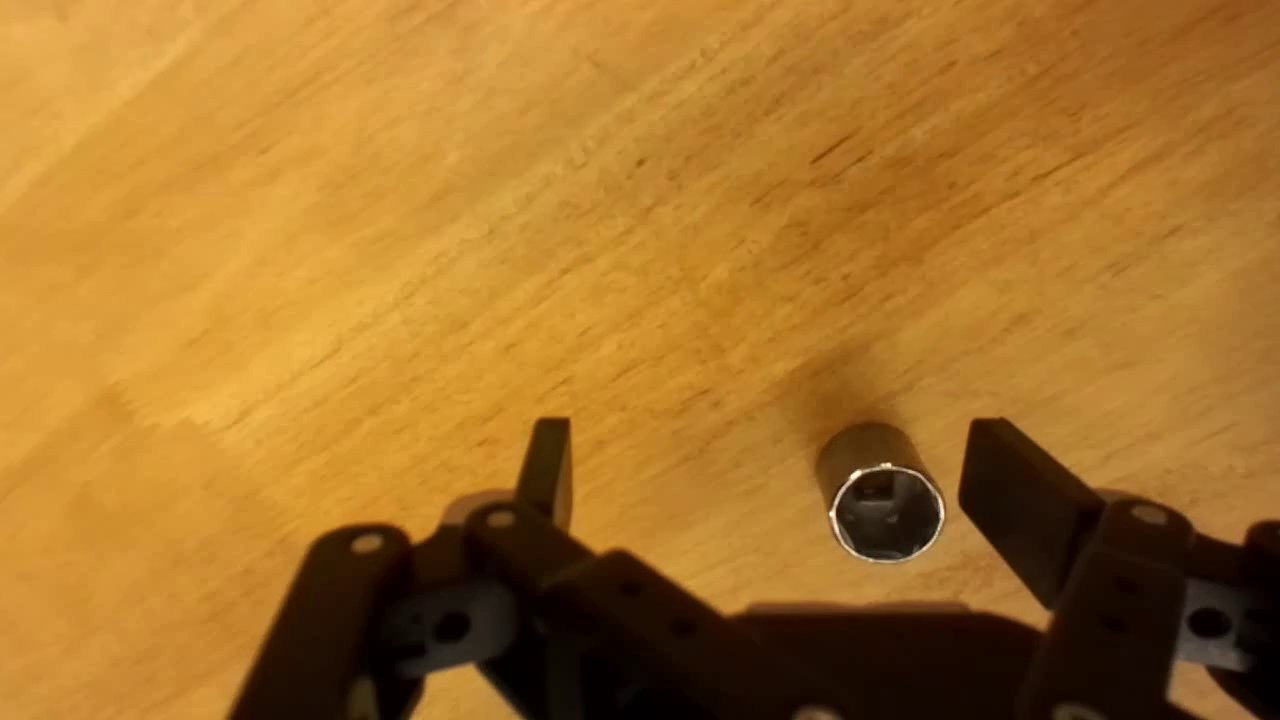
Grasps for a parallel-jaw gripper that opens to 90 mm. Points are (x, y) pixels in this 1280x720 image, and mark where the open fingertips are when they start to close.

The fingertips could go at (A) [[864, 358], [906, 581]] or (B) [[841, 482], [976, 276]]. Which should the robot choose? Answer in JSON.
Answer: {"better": "A", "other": "finger_hits_object"}

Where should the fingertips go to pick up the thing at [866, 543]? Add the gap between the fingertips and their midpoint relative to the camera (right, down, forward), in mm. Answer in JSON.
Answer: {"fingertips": [[783, 502], [964, 444]], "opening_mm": 49, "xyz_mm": [61, 30, 196]}

